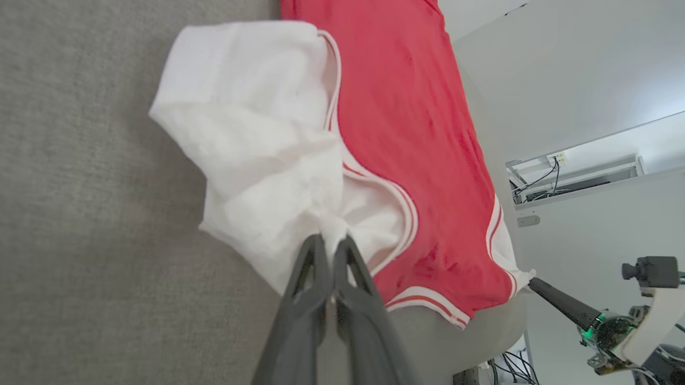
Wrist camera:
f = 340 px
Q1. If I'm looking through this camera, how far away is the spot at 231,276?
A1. About 16 cm from the camera.

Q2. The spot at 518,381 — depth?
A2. The camera is 103 cm from the spot at 518,381.

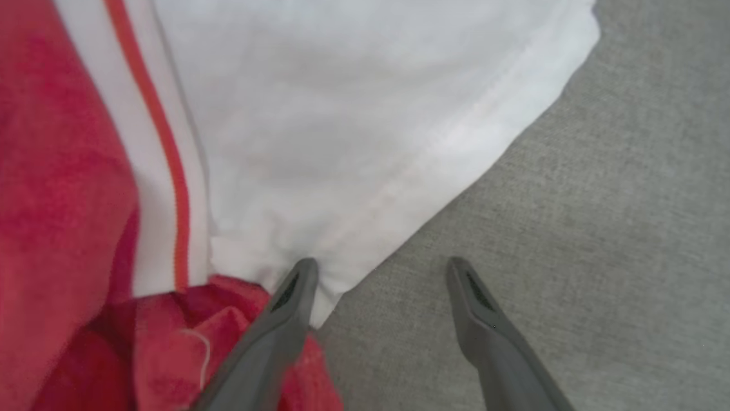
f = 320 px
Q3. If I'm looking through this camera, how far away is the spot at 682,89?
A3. About 13 cm from the camera.

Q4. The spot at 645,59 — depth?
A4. The camera is 13 cm from the spot at 645,59.

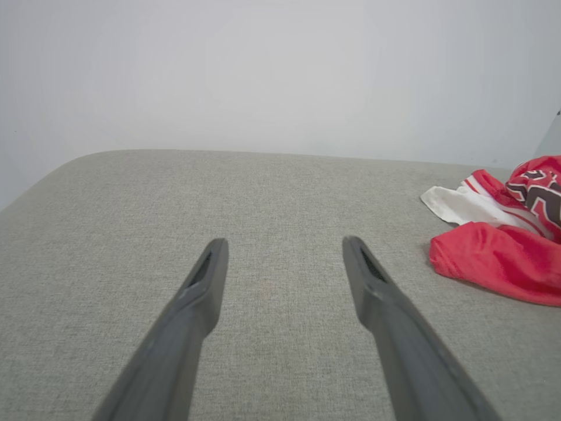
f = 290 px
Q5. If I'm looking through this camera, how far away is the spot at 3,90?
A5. About 53 cm from the camera.

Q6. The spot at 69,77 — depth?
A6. The camera is 53 cm from the spot at 69,77.

